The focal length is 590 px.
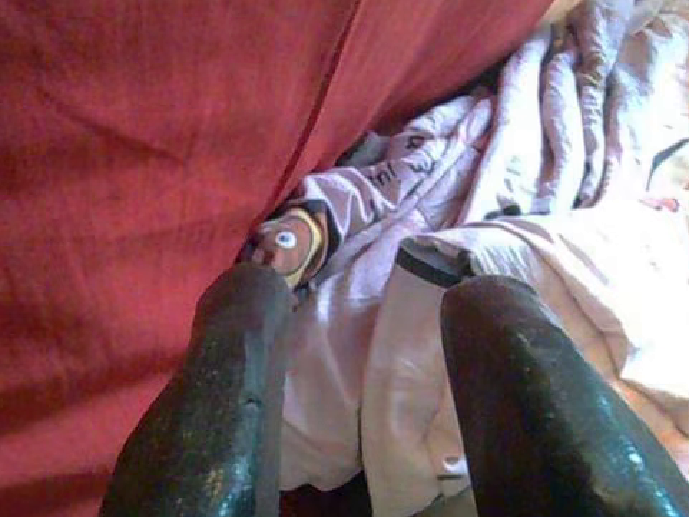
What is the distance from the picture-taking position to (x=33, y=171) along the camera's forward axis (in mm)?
128

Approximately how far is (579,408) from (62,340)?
0.17m

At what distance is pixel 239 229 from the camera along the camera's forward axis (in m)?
0.28

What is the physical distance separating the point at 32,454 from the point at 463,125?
1.333 feet

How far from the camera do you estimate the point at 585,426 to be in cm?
6.1

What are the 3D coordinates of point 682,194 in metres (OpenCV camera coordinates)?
(0.279, -0.053, 0.483)

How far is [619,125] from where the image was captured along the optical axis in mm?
586

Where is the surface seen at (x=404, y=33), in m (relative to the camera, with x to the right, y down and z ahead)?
(0.031, -0.118, 0.304)

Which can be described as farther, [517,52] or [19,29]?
[517,52]

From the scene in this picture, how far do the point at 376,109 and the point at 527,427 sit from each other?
13.76 inches

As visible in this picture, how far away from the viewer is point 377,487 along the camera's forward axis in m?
0.37

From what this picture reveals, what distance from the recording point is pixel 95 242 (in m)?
0.16

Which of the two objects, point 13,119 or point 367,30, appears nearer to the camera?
point 13,119

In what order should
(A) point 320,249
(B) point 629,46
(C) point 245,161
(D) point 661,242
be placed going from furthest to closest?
(B) point 629,46, (D) point 661,242, (A) point 320,249, (C) point 245,161

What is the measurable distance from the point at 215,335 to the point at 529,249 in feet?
1.04

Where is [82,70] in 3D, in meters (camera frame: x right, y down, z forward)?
(-0.057, -0.041, 0.123)

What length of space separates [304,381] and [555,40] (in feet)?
1.85

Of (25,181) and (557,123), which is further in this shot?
(557,123)

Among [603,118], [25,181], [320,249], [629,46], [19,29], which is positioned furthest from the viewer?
[629,46]

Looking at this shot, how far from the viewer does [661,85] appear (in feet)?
2.16

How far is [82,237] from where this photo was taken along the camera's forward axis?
157 millimetres

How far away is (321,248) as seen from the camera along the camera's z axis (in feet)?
1.20

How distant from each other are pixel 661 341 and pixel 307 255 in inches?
9.77
